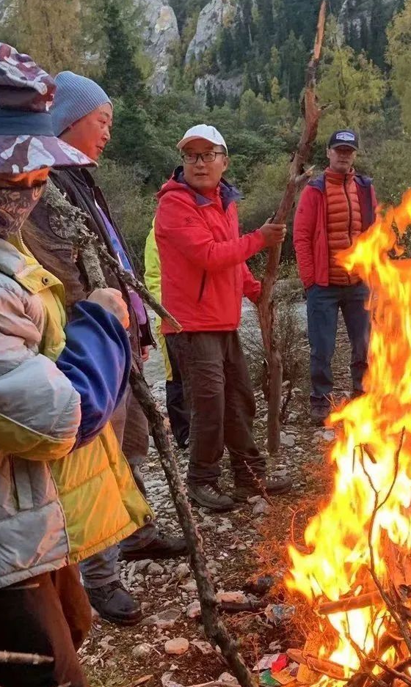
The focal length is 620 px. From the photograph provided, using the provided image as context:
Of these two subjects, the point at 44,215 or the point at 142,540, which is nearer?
the point at 44,215

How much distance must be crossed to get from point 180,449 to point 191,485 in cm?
117

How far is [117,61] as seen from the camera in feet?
90.6

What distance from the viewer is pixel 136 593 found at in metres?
3.27

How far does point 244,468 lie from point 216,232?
1.57 m

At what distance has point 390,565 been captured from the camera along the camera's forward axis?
2.21 meters

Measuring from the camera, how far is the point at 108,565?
2942 mm

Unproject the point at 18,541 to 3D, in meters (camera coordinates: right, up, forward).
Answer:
(-0.41, -0.44, 1.39)

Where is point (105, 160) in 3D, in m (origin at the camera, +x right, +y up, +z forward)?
(-3.43, 6.31, 21.39)

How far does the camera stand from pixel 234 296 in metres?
3.86

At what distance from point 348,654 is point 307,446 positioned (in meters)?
2.87

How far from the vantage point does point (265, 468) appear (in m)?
4.20

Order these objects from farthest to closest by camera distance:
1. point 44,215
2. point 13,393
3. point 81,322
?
point 44,215 > point 81,322 > point 13,393

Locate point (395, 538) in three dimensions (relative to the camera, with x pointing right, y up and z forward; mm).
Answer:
(731, -749, 2326)

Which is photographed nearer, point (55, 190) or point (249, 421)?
point (55, 190)

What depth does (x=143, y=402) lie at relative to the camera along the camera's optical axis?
1719 mm

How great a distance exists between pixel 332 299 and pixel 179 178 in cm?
204

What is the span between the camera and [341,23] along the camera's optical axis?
67.5 metres

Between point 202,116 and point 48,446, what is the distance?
3402cm

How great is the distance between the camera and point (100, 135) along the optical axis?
2902mm

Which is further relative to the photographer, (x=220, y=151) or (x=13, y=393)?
(x=220, y=151)

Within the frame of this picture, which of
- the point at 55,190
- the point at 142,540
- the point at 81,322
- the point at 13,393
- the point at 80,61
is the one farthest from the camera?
the point at 80,61

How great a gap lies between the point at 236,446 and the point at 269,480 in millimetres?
394
